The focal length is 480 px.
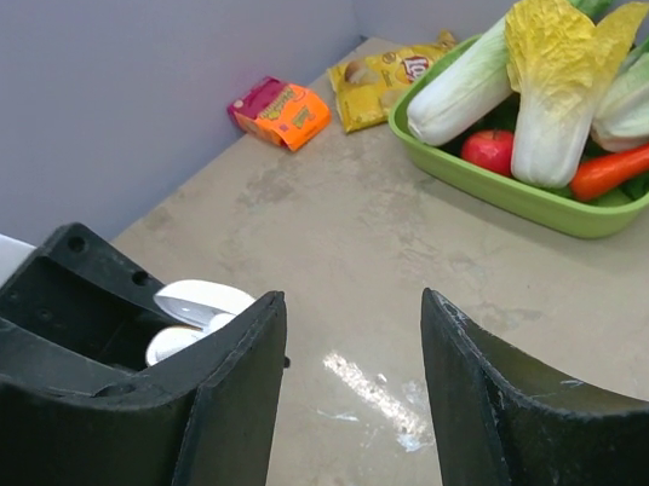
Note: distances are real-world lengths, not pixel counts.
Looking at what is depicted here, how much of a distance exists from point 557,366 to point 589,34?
335 mm

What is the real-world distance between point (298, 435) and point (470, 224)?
329 mm

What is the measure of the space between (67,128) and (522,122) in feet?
1.99

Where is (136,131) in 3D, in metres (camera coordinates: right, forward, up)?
(-0.291, 0.755, 0.174)

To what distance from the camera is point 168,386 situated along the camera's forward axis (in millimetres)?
76

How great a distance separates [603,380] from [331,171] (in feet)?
1.51

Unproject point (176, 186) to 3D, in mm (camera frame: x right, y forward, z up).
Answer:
(-257, 846, 98)

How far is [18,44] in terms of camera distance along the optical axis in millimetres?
607

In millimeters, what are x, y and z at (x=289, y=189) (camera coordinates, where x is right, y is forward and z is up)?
(-51, 731, 82)

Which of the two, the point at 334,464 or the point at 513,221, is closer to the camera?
the point at 334,464

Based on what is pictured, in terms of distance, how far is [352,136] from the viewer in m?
0.77

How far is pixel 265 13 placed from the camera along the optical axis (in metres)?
0.82

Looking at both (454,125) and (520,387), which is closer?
(520,387)

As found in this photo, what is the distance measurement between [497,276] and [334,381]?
22.3 cm

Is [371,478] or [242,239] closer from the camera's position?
[371,478]

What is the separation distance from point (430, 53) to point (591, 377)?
0.58 m

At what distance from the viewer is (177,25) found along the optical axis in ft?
2.38

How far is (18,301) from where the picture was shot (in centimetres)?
21.8

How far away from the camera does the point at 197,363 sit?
0.292ft

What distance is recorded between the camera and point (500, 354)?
0.293 ft

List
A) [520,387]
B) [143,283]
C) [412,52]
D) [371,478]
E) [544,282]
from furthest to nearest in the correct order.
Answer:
[412,52] > [544,282] > [371,478] > [143,283] > [520,387]

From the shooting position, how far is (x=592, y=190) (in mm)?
520

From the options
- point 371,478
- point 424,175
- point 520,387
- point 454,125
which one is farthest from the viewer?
point 424,175
